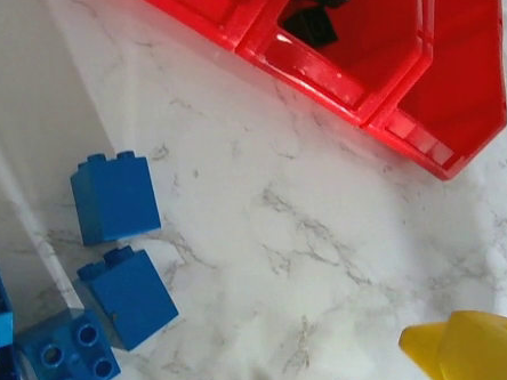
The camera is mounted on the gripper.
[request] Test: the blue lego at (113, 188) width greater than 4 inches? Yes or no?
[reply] No
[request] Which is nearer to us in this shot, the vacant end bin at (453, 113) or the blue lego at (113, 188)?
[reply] The blue lego
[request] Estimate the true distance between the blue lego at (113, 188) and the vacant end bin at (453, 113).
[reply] 13.1 inches
